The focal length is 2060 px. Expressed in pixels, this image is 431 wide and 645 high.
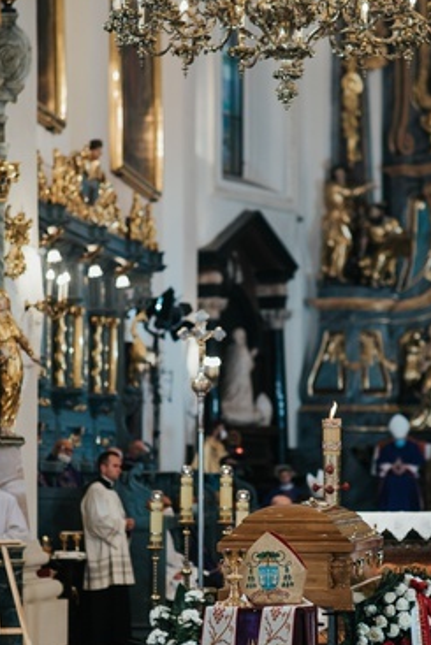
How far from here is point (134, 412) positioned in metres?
22.9

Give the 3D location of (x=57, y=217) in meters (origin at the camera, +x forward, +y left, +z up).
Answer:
(19.27, 1.47, 0.98)

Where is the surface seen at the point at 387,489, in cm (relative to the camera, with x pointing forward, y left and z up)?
(2704, -227, -220)

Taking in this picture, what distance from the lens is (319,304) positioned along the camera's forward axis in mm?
30279

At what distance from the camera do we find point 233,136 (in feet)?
98.4

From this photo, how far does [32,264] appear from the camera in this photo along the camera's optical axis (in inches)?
684

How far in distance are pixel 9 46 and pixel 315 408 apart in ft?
47.5

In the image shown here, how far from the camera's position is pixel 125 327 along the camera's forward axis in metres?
22.4

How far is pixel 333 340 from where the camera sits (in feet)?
99.6

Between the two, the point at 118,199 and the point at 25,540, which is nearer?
the point at 25,540

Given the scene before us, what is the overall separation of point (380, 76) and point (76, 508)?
13.8 meters

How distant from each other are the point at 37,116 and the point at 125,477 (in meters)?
3.46

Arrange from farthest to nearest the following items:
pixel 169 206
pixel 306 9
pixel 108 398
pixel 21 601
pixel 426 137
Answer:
pixel 426 137, pixel 169 206, pixel 108 398, pixel 21 601, pixel 306 9

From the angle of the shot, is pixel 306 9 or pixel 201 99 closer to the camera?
pixel 306 9

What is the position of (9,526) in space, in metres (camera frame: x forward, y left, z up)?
(14.73, 1.47, -1.46)

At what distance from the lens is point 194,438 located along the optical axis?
2617 cm

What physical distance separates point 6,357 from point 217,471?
25.9 feet

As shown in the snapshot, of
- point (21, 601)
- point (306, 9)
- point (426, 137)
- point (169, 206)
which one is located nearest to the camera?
point (306, 9)

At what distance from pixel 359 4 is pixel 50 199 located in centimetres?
590

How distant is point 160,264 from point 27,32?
6.92 m

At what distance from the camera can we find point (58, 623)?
17.4 meters

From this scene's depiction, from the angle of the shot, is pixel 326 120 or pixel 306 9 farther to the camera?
pixel 326 120

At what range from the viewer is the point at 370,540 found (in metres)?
11.4
